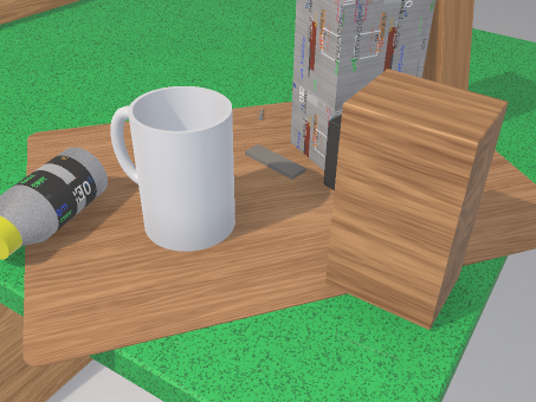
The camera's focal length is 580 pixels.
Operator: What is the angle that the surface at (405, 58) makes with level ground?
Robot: 90 degrees
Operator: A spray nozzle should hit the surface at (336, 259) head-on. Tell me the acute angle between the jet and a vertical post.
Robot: 90 degrees
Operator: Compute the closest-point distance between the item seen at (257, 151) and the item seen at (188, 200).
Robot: 2.7in
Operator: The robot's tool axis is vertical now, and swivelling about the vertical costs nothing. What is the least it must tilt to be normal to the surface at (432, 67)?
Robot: 78 degrees
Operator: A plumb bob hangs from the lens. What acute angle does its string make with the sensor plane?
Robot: 36 degrees
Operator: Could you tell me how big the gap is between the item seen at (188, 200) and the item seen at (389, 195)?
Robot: 3.6in
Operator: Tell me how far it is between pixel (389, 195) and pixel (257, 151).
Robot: 9.3in
